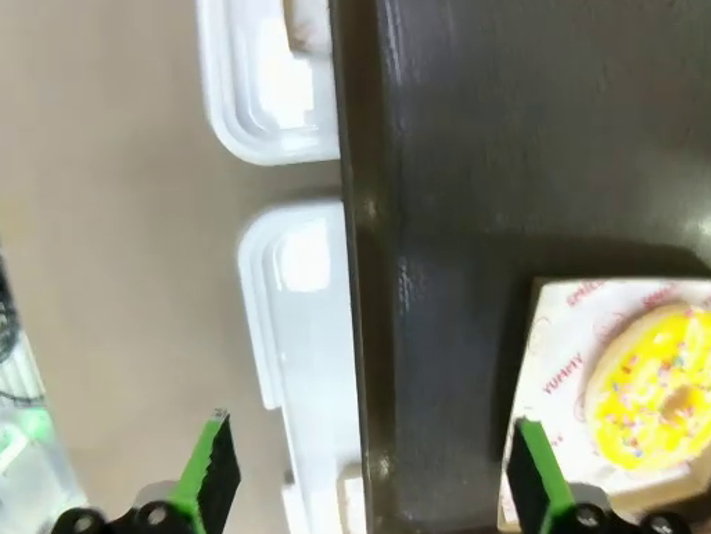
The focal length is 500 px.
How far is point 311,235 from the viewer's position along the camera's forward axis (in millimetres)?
411

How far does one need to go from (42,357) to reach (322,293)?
30.8cm

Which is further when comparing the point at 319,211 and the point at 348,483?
the point at 348,483

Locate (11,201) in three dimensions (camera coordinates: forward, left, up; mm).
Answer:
(400, 327, 66)

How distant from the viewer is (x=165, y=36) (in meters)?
0.366

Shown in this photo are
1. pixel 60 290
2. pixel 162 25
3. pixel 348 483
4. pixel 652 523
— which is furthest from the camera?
pixel 348 483

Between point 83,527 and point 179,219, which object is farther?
point 179,219

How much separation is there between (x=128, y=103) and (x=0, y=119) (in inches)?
5.52

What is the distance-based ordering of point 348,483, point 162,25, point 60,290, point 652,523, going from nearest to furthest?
point 652,523 < point 162,25 < point 60,290 < point 348,483

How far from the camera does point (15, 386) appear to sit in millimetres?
614

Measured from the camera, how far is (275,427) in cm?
48.1

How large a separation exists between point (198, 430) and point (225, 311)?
0.456 feet

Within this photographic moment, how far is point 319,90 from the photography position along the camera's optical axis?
37.5 cm

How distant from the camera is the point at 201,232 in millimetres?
419

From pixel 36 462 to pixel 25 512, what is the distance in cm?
8.8

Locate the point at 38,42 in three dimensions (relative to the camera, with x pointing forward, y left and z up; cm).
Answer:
(35.6, 28.2, 20.6)

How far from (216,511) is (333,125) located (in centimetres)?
31.4

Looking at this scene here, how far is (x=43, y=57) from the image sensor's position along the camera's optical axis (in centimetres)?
36.1

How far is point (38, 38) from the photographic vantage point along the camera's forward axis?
0.355 meters

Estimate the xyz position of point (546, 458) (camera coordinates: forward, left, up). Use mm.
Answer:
(118, -50, -49)

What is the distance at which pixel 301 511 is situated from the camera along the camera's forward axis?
488 millimetres

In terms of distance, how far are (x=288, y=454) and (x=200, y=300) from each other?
0.186 meters
